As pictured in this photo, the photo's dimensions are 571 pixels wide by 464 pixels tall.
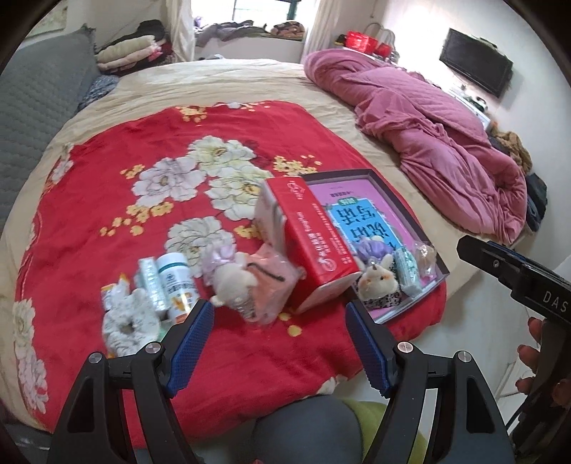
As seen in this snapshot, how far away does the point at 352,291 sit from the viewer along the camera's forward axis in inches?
11.68

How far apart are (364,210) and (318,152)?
20.7 cm

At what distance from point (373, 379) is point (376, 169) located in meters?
0.593

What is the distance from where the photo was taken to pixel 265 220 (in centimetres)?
31.8

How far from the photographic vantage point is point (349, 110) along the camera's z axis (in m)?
0.806

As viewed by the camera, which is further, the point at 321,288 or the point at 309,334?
the point at 309,334

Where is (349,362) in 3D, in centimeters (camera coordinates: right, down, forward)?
(9.4, 16.5, 26.6)

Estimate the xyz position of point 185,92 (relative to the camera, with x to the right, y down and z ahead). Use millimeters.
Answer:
(-408, -646, 707)

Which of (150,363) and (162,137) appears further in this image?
(162,137)

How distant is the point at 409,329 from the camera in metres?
0.311

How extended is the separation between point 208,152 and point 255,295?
14.70 inches

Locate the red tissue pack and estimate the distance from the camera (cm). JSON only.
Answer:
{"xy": [314, 242], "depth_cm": 26.2}

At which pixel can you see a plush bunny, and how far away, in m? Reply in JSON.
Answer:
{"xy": [379, 282], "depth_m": 0.287}

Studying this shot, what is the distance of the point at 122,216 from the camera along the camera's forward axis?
1.074ft

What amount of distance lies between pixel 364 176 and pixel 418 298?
12.07 inches

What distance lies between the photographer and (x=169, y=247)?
1.020 feet

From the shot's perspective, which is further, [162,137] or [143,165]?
[162,137]

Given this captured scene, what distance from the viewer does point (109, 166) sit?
0.394m

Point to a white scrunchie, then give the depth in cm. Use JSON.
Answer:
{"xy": [130, 323], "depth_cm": 20.2}

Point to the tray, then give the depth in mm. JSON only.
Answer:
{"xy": [408, 215], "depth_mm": 413}

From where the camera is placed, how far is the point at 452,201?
458mm
